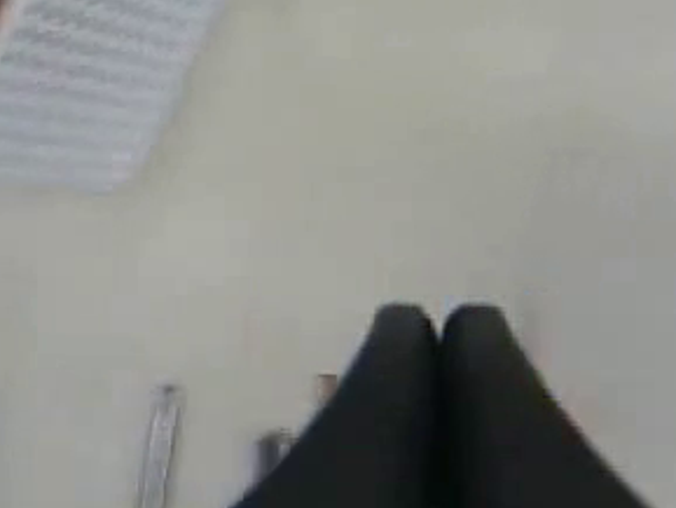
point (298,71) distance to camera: 16.6 inches
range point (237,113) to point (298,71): 1.2 inches
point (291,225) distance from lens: 16.4 inches
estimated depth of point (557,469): 3.4 inches
